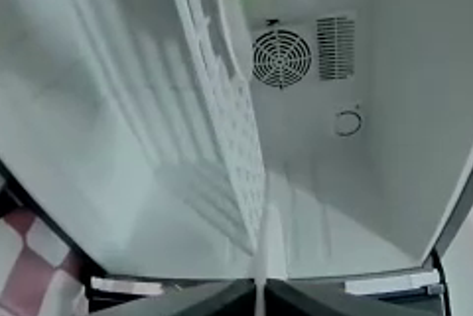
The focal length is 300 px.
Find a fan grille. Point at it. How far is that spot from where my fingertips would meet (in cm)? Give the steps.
Where the fingertips would meet: at (279, 274), depth ≈ 11.0 cm
Fan grille: at (280, 52), depth ≈ 36.0 cm
Forward = object depth - fingertip depth = 36.0 - 11.0 = 25.0 cm
Right of the fingertips ≈ 1.8 cm
Down from the fingertips ≈ -16.0 cm
Straight-line distance = √(forward² + right² + down²) = √(25.0² + 1.8² + (-16.0)²) = 29.7 cm
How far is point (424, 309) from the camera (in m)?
0.28
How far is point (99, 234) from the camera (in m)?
0.35
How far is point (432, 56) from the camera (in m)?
0.23
